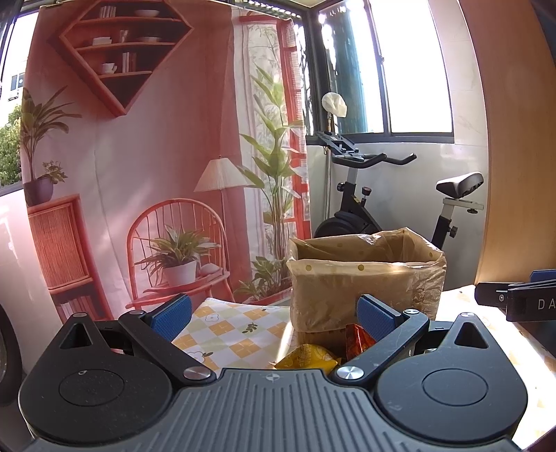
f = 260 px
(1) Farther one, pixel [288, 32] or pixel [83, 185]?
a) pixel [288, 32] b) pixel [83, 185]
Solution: a
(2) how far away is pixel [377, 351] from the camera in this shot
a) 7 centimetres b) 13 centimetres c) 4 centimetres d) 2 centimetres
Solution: a
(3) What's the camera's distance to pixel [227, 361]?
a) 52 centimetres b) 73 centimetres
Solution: a
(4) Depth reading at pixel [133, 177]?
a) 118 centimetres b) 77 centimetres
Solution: b
